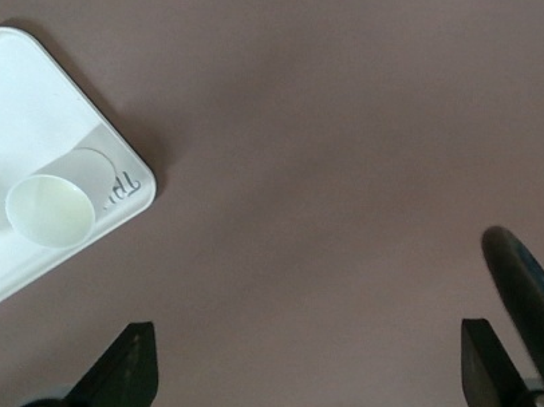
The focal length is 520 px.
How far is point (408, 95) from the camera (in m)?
0.512
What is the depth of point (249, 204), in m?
0.551
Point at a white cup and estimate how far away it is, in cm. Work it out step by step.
Position in the image: (54, 206)
Edges: (17, 232), (115, 173)
Size in the image = √((115 - 17)² + (232 - 173)²) = 114 px
Physical size ≈ 10.2 cm
Depth = focal length × physical size / size in the image = 520 × 10.2 / 114 = 46.5 cm
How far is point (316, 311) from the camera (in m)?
0.609
